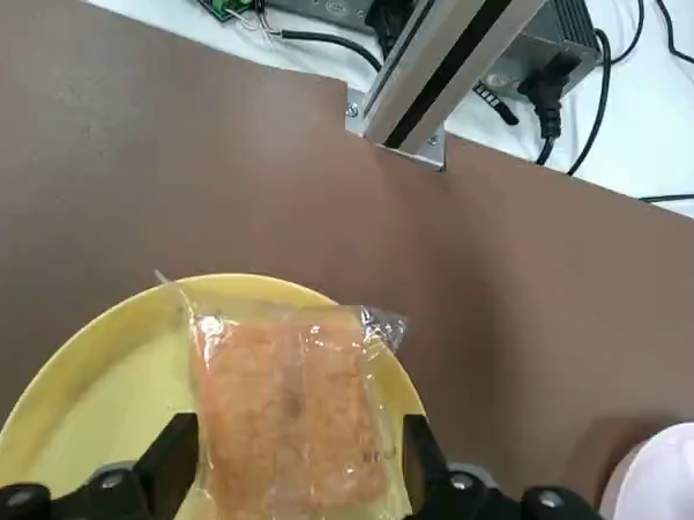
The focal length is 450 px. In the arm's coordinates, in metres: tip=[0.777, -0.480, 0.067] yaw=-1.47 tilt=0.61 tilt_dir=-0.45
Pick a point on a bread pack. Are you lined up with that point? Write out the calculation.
Bread pack: at (290, 394)
Spot straight below the gripper: (292, 431)
Gap right in the picture ≈ -0.002 m
Gap up in the picture ≈ 0.013 m
Picture right, in the arm's axes = (cos(yaw), sin(yaw)) = (cos(-1.47), sin(-1.47)) = (0.101, -0.995)
Picture up, in the arm's axes = (-sin(yaw), cos(yaw)) = (0.995, 0.101)
Move = gap right × picture right + gap up × picture up = -0.002 × (0.101, -0.995) + 0.013 × (0.995, 0.101) = (0.013, 0.003) m
Target = tip + move = (0.777, -0.480) + (0.013, 0.003) = (0.790, -0.477) m
Length of the move = √(0.013² + 0.003²) = 0.013 m
Lined up (within 0.02 m)? 0.013 < 0.02, so yes
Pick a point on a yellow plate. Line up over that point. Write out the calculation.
Yellow plate: at (82, 394)
Spot straight below the gripper: (292, 431)
Gap right in the picture ≈ -0.080 m
Gap up in the picture ≈ 0.015 m
Picture right, in the arm's axes = (cos(yaw), sin(yaw)) = (cos(-1.47), sin(-1.47)) = (0.101, -0.995)
Picture up, in the arm's axes = (-sin(yaw), cos(yaw)) = (0.995, 0.101)
Move = gap right × picture right + gap up × picture up = -0.080 × (0.101, -0.995) + 0.015 × (0.995, 0.101) = (0.007, 0.081) m
Target = tip + move = (0.777, -0.480) + (0.007, 0.081) = (0.784, -0.399) m
Length of the move = √(0.007² + 0.081²) = 0.081 m
Lined up already (within 0.02 m)? 0.081 ≥ 0.02, so no
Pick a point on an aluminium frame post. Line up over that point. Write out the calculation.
Aluminium frame post: at (440, 68)
Spot straight below the gripper: (292, 431)
Gap right in the picture ≈ 0.066 m
Gap up in the picture ≈ 0.178 m
Picture right, in the arm's axes = (cos(yaw), sin(yaw)) = (cos(-1.47), sin(-1.47)) = (0.101, -0.995)
Picture up, in the arm's axes = (-sin(yaw), cos(yaw)) = (0.995, 0.101)
Move = gap right × picture right + gap up × picture up = 0.066 × (0.101, -0.995) + 0.178 × (0.995, 0.101) = (0.184, -0.048) m
Target = tip + move = (0.777, -0.480) + (0.184, -0.048) = (0.961, -0.528) m
Length of the move = √(0.184² + (-0.048)²) = 0.190 m
Lined up already (within 0.02 m)? 0.190 ≥ 0.02, so no
